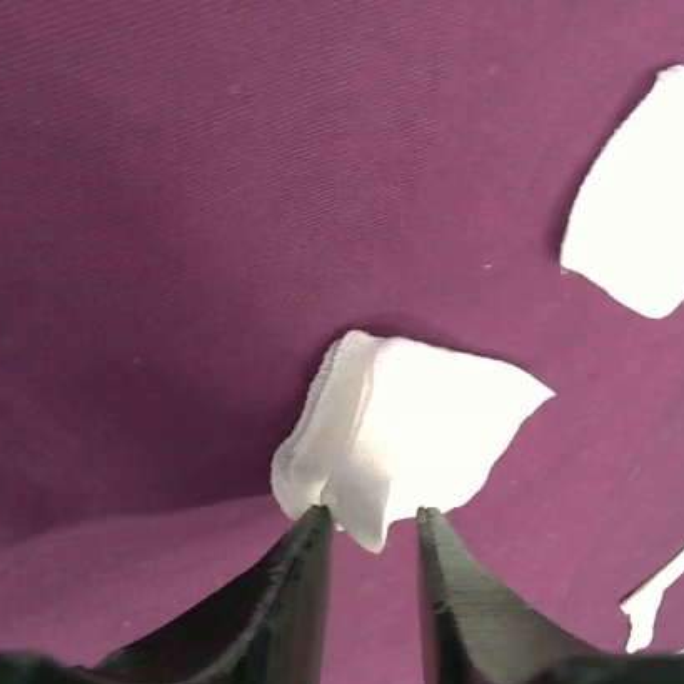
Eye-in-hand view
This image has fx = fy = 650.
The distance from the fingertips to the cloth at x=406, y=424 is 2cm.
